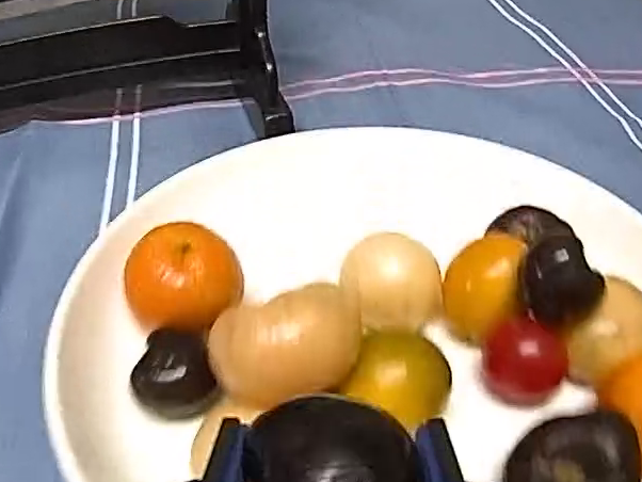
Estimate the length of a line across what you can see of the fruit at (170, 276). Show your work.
Physical size ≈ 4.4 cm
Endpoints: (124, 276), (242, 276)
Size in the image = 242 - 124 = 118 px
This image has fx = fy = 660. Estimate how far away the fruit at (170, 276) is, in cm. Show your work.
Distance from the camera = focal length · physical size / size in the image = 660 · 4.4 / 118 = 24.6 cm
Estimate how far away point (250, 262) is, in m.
0.284
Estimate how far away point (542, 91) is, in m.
0.408
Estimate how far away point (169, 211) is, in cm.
28.0
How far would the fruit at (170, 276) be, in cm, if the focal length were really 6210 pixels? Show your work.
Distance from the camera = focal length · physical size / size in the image = 6210 · 4.4 / 118 = 231.6 cm
